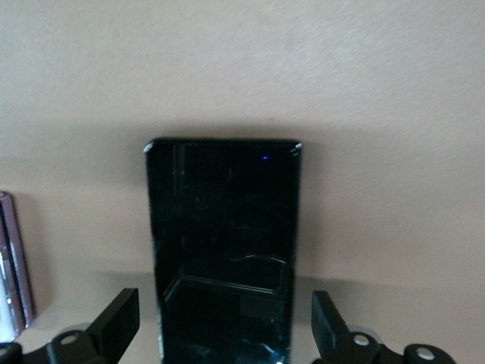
Q: What vertical offset, in the gripper frame, lies between the slim black slab near (223, 246) and the gripper's approach axis? In cm, please.
A: 3.6 cm up
